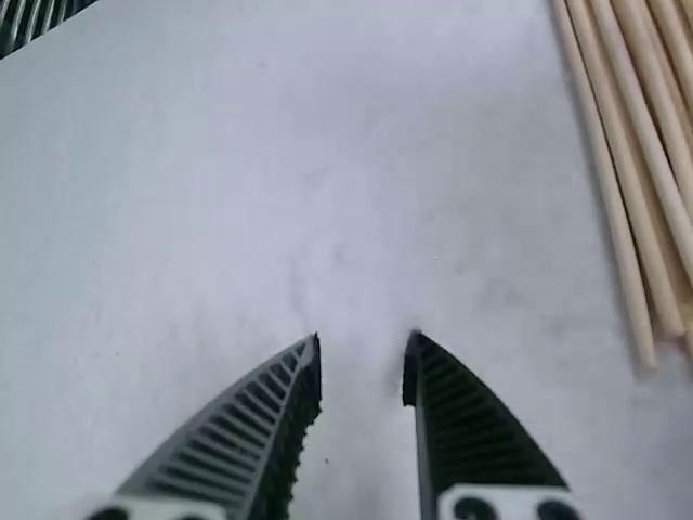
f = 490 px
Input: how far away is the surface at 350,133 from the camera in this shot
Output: Around 19.9 centimetres.
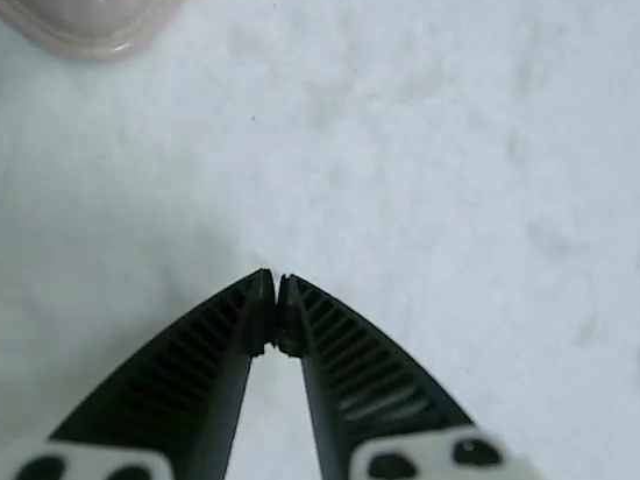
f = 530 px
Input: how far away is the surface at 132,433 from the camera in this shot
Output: Around 8.5 centimetres.
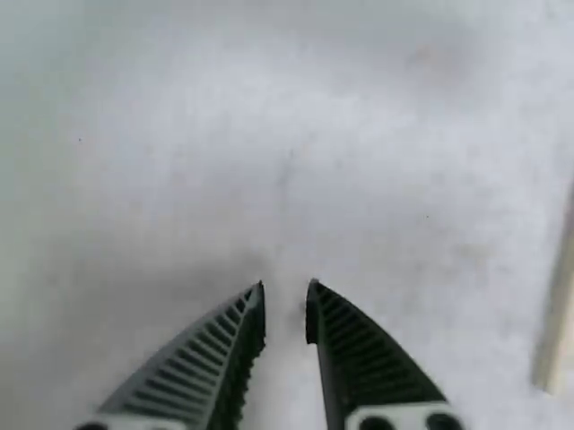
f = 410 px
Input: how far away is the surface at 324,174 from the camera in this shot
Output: Around 15.0 centimetres.
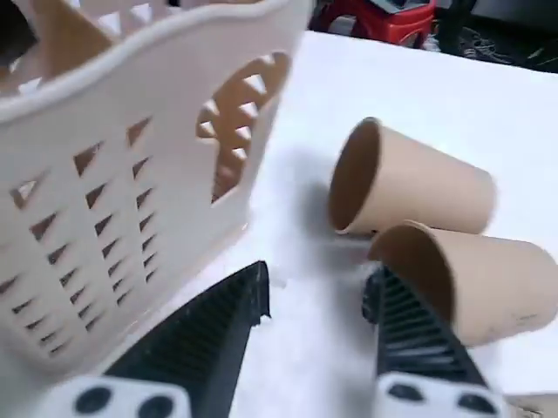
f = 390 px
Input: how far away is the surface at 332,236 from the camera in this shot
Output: Around 25.6 centimetres.
